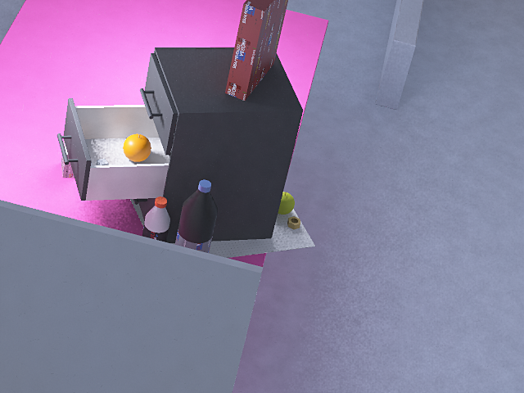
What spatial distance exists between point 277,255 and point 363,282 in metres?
0.30

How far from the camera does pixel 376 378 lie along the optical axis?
15.803ft

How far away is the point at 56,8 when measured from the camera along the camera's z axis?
486.7cm

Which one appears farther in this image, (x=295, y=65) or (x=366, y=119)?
(x=366, y=119)

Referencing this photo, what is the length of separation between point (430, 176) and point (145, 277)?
247.9 centimetres

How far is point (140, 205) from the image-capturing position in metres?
4.19

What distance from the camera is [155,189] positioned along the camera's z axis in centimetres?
399.7

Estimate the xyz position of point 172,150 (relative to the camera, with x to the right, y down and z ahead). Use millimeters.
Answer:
(-223, -115, 3910)

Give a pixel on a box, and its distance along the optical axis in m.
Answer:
[255, 45], 3.825 m

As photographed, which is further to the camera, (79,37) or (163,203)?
(79,37)

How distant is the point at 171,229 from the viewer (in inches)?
160.90

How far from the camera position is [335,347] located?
4890 millimetres

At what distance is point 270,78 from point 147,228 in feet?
1.63

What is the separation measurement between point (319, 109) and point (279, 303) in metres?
1.10

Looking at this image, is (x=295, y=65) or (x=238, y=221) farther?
(x=295, y=65)

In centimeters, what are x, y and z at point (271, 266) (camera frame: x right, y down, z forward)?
(3.1, 22.8, 512.8)

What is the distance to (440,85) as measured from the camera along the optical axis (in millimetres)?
6131

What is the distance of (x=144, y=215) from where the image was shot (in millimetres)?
4151
